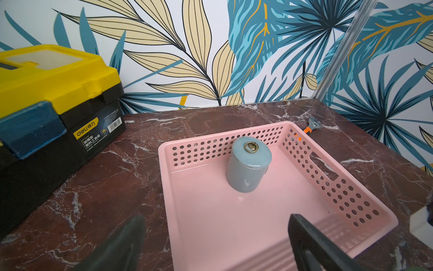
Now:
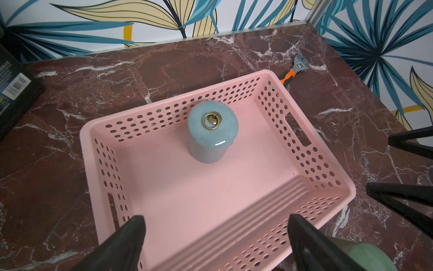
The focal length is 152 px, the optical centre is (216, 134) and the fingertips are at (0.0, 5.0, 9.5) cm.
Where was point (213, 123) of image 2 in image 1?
[252, 149]
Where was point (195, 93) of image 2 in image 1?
[235, 131]
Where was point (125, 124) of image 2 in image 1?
[184, 149]
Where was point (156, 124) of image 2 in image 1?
[203, 155]
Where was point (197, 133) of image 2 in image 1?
[240, 155]
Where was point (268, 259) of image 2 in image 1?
out of view
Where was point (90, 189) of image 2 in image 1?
[164, 191]
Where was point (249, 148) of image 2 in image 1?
[279, 184]
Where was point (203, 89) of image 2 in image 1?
[241, 130]
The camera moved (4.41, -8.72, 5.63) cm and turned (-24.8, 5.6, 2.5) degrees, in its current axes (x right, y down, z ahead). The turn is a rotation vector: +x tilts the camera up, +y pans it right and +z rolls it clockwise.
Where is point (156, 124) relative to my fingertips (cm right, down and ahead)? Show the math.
Same point in image 1: (203, 155)
Lens distortion: small, but non-square pixels can throw off triangulation
Depth by eye: about 27.4 cm
Right of the camera: about -10.7 cm
Down from the camera: about -1.6 cm
From the fingertips = (right, down, depth) - fingertips = (-10.7, -1.6, 27.4) - (0.0, 5.0, 9.5) = (-10.7, -6.6, 17.9) cm
Between the fingers? no
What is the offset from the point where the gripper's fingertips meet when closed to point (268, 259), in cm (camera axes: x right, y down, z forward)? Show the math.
Same point in image 1: out of view, so can't triangulate
Depth by eye: about 18.6 cm
Right of the camera: about 6.5 cm
Down from the camera: about 14.3 cm
From the fingertips = (right, down, depth) - fingertips = (6.5, 14.3, 18.6) - (0.0, 5.0, 9.5) = (6.5, 9.3, 9.1) cm
Between the fingers? no
